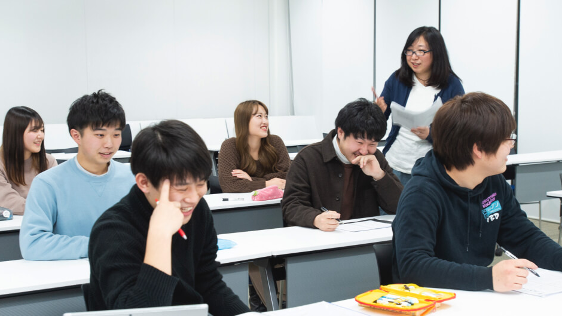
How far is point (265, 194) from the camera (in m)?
3.252
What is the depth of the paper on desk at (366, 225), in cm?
248.0
